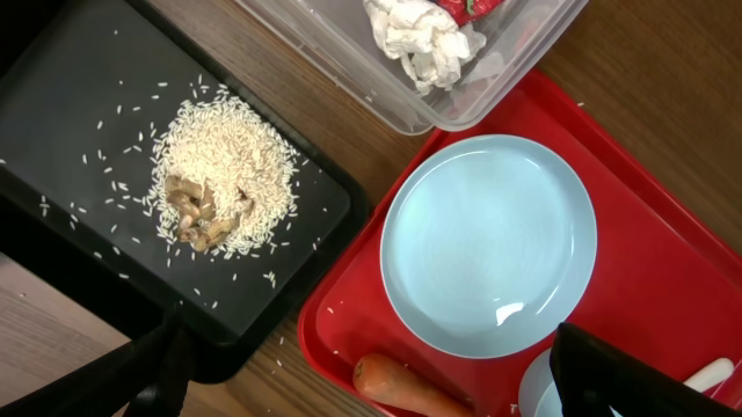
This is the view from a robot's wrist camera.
How far away from the viewer does the light blue plate sit? Round it. Reply in plain English.
Close to 32 cm.
Determine whether the light blue plate is narrower than 40 cm. Write 1 for yes and 0 for no.
1
What is the Euclidean distance between the light blue plate @ (490, 235) and the carrot @ (385, 381)? Round it. Reply in plain English.
Straight line: 15 cm.
